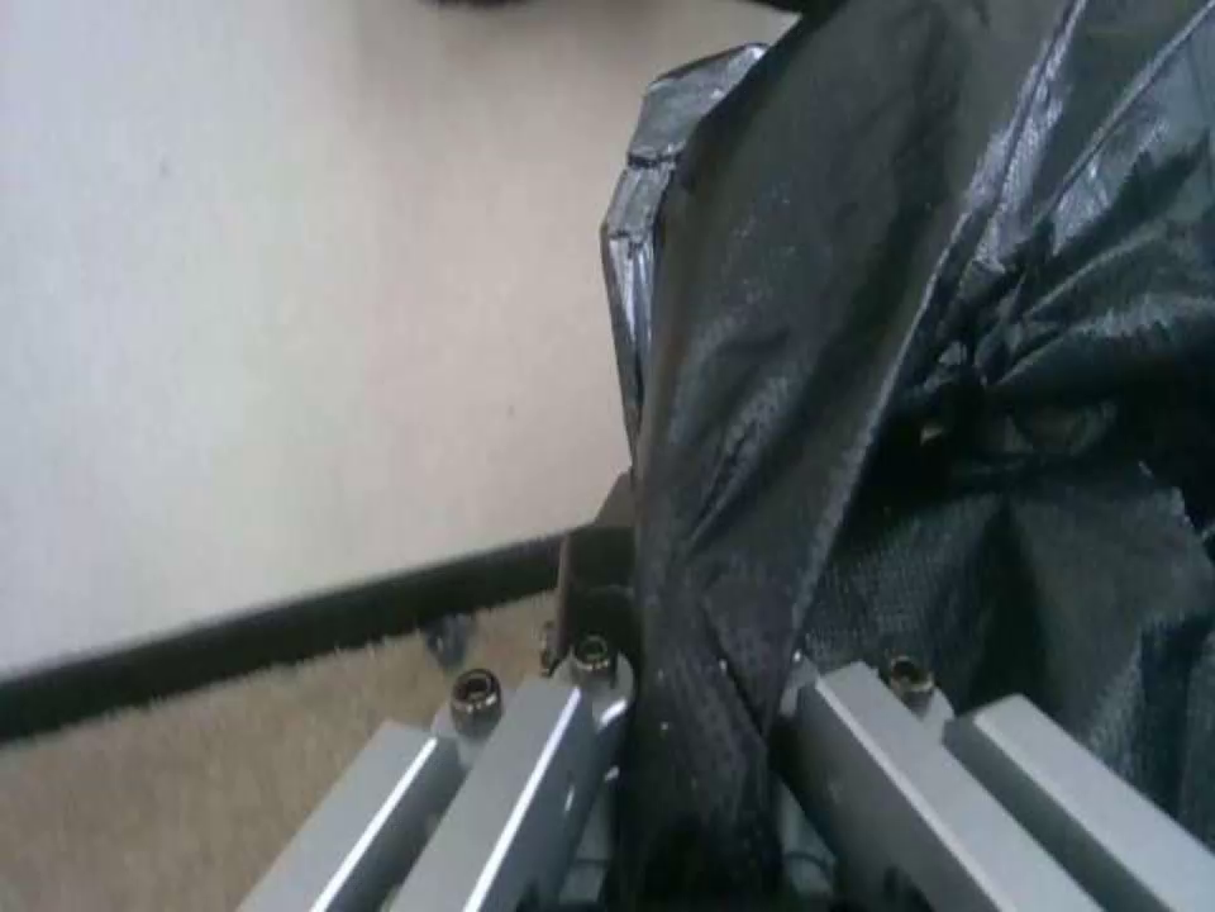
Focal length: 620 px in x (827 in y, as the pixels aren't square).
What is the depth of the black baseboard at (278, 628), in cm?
49.2
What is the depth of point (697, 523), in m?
0.10
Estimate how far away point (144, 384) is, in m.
0.37
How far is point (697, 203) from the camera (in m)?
0.12
